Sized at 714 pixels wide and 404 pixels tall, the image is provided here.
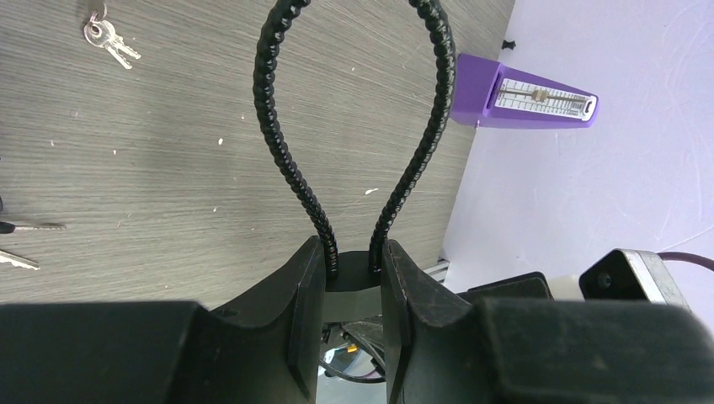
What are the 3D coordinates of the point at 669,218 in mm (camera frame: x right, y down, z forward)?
(487, 25, 560)

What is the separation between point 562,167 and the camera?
649 mm

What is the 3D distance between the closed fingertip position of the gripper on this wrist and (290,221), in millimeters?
264

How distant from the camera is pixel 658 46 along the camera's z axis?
0.562 metres

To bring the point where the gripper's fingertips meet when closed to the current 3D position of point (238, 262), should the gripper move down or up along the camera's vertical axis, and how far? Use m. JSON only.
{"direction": "down", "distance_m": 0.042}

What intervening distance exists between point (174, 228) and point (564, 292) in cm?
29.6

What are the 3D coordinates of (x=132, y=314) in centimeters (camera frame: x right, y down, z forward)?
(-2.1, 1.0, 3.3)

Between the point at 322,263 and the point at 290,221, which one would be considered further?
the point at 290,221

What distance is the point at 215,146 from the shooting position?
1.020 feet

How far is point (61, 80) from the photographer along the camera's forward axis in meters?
0.222

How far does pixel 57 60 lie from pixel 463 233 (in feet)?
2.297

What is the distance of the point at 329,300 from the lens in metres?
0.136

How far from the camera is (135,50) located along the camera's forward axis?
0.246 metres

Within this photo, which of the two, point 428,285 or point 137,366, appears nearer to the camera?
point 137,366

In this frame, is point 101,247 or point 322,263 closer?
point 322,263

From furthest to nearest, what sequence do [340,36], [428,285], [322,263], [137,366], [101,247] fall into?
[340,36]
[101,247]
[322,263]
[428,285]
[137,366]

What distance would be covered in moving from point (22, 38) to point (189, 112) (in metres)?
0.102

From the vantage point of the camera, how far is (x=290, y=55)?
1.110 feet

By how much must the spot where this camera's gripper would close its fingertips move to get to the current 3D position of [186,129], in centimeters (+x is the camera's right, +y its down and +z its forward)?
(-13.3, -7.7, 13.9)

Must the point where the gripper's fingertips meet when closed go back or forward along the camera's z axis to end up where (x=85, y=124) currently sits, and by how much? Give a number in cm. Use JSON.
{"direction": "forward", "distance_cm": 8.8}

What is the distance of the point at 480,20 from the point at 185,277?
1.863 feet

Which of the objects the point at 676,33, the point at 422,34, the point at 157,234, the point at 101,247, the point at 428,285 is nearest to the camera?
the point at 428,285

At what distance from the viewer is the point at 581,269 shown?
636mm

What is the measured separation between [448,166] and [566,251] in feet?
0.859

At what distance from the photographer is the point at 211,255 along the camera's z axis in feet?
1.120

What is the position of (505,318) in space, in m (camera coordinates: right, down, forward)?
(0.014, 0.011, 0.034)

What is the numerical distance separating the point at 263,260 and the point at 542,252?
529mm
